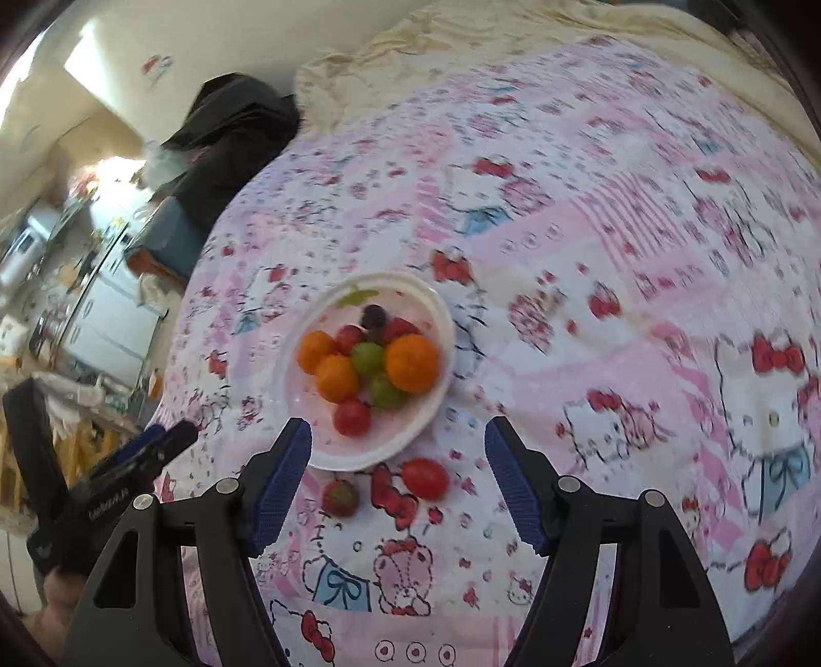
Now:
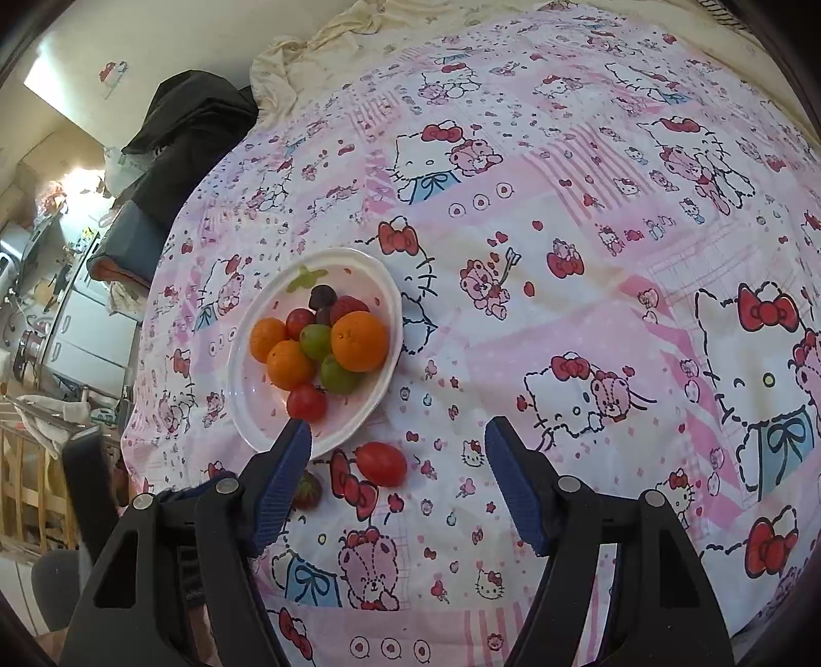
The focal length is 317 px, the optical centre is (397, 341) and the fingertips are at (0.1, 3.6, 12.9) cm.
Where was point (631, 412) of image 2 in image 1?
[654, 442]
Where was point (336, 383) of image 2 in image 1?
[385, 400]
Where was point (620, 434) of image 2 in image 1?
[642, 461]
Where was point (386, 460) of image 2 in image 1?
[430, 475]
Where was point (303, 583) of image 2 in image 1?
[334, 587]
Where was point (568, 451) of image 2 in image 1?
[598, 474]
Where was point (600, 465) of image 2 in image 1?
[624, 487]
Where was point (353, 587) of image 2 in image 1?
[385, 593]
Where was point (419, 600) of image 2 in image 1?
[450, 606]
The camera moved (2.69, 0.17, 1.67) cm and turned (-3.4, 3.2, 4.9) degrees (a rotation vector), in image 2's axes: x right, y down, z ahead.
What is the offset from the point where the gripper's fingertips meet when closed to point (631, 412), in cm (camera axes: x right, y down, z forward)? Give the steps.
Same point in image 1: (654, 442)
Lens distortion: too large to triangulate
Depth by eye ≈ 13.4 cm
Right of the camera ≈ 12.7 cm
Down from the camera ≈ 3.9 cm
From the fingertips = (right, down, depth) − fingertips = (12.7, 3.9, 13.4) − (0.1, 3.6, 12.9) = (12.6, 0.3, 0.5) cm
If I closed now, would that point be between the fingertips? no
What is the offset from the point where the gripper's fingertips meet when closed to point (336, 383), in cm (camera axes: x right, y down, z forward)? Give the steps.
Same point in image 1: (385, 400)
Lens distortion: small
Corrected for the turn = (385, 400) rotated by (3.4, -3.2, -4.9) degrees = (372, 382)
Shift in x = 372 − 336 = 36 px
Pixels from centre = 372 − 397 = -25 px
Depth = (focal length × move right − pixels from centre × move ahead) ÷ shift = (317 × 2.69 − (-25) × 1.67) ÷ 36 = (852.73 − (-41.75)) ÷ 36 = 894.48 ÷ 36 = 24.8 cm
Right of the camera = (x − centre x) × depth ÷ focal length = (336 − 397) × 24.8 ÷ 317 = -4.8 cm
Down from the camera = (y − centre y) × depth ÷ focal length = (383 − 341) × 24.8 ÷ 317 = 3.3 cm
From the fingertips = (right, down, depth) − fingertips = (-4.8, 3.3, 24.8) − (0.1, 3.6, 12.9) = (-4.9, -0.3, 11.9) cm
If I closed now, would that point be between the fingertips? no
